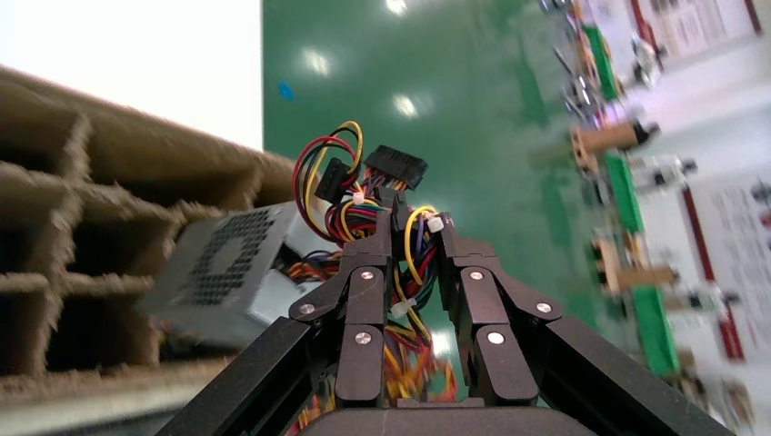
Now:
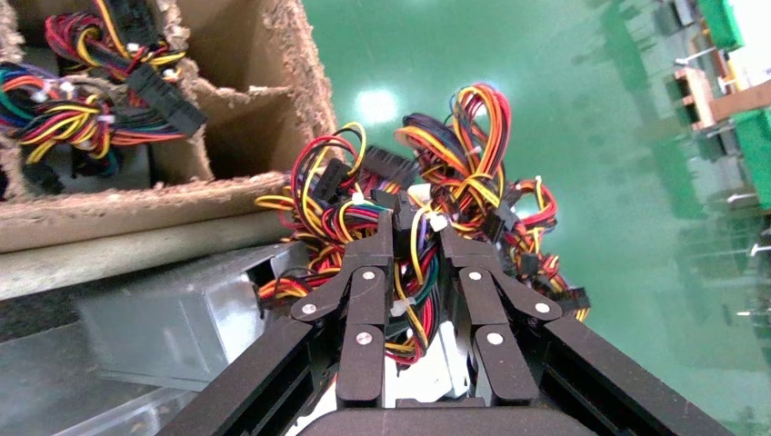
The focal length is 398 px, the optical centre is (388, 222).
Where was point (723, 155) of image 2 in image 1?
[624, 320]
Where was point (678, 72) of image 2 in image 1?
[594, 241]
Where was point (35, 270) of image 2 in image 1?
[142, 397]
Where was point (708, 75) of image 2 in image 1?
[617, 248]
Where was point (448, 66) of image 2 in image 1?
[411, 199]
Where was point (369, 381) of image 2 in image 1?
on the gripper
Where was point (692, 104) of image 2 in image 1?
[603, 269]
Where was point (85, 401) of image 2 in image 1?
out of view
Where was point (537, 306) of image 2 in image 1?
on the gripper
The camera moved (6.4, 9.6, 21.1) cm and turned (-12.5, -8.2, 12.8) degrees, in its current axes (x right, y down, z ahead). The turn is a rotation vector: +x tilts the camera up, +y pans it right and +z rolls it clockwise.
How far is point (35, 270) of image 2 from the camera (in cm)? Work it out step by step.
In image 1: (142, 397)
Lens distortion: small
Corrected for the turn = (142, 397) rotated by (12.5, 8.2, -12.8) degrees = (258, 330)
Parallax in x = 258 − 35 = 223 px
Pixels from centre = 258 − 388 = -130 px
Depth = (focal length × move right − pixels from centre × move ahead) / parallax = (398 × 6.4 − (-130) × 21.1) / 223 = (2547.2 − (-2743)) / 223 = 5290.2 / 223 = 23.7 cm
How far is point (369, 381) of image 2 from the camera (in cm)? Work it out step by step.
In image 1: it moves with the camera, so can't triangulate
Estimated depth ≈ 7.5 cm
